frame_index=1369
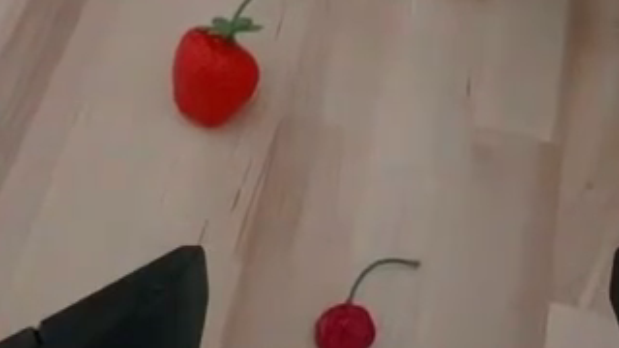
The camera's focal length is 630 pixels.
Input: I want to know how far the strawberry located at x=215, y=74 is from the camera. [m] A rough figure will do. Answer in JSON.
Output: {"value_m": 0.28}
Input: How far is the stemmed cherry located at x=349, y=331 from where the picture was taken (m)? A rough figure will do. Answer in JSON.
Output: {"value_m": 0.26}
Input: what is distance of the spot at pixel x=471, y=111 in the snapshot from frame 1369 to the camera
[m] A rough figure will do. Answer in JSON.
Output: {"value_m": 0.31}
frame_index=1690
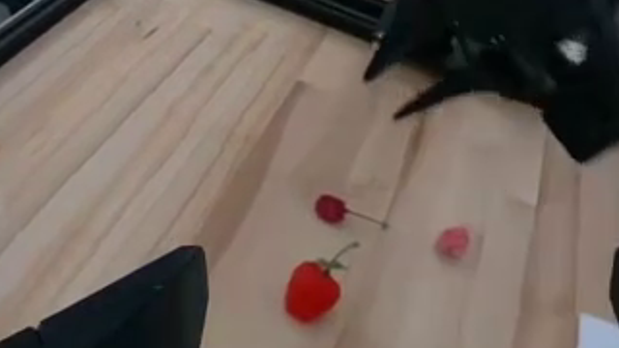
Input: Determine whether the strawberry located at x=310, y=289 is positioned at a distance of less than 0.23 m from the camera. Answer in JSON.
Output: {"value": false}
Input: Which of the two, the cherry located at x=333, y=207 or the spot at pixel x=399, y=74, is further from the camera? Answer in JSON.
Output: {"value": "spot at pixel x=399, y=74"}
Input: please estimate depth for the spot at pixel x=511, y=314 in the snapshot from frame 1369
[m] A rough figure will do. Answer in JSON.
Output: {"value_m": 0.28}
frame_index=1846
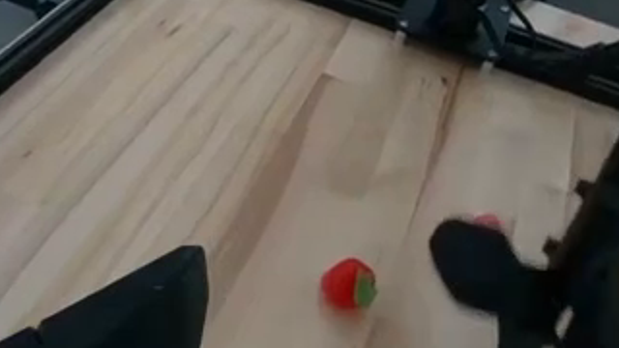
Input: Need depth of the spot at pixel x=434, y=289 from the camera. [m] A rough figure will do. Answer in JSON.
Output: {"value_m": 0.51}
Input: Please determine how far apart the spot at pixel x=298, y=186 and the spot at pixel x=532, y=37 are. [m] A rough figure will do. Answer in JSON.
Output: {"value_m": 0.39}
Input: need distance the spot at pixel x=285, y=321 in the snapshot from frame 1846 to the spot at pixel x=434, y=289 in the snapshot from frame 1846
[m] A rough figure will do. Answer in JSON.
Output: {"value_m": 0.13}
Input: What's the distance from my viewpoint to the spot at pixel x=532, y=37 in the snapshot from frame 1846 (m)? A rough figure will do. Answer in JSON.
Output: {"value_m": 0.76}
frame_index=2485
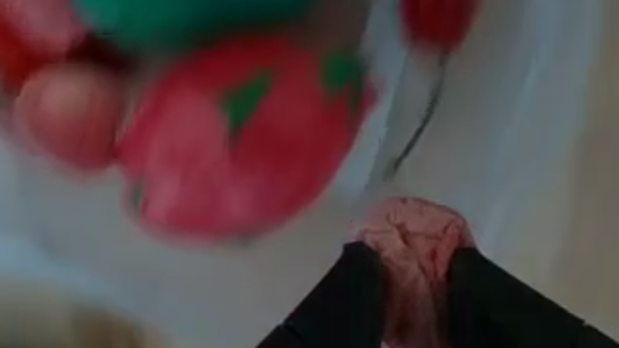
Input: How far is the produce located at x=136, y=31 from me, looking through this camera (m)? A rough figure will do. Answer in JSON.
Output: {"value_m": 0.14}
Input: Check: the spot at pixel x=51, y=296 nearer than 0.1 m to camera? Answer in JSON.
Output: {"value": false}
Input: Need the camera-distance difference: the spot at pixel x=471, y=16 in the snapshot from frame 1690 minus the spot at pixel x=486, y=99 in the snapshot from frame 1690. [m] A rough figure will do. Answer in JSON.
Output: {"value_m": -0.48}
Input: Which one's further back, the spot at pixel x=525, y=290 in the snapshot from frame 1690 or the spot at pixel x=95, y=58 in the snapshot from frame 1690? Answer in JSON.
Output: {"value": "spot at pixel x=95, y=58 in the snapshot from frame 1690"}
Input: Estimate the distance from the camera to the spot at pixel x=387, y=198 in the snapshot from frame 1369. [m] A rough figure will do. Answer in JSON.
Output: {"value_m": 0.29}
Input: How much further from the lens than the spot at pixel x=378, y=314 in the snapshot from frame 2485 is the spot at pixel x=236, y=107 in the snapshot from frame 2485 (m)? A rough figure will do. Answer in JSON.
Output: {"value_m": 0.06}
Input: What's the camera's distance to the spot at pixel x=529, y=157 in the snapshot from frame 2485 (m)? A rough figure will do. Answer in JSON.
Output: {"value_m": 0.17}
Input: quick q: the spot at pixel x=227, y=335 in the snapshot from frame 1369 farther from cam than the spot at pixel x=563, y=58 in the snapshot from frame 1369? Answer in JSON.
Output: {"value": false}
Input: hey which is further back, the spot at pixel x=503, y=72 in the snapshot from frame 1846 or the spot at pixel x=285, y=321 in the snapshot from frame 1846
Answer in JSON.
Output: {"value": "spot at pixel x=503, y=72 in the snapshot from frame 1846"}
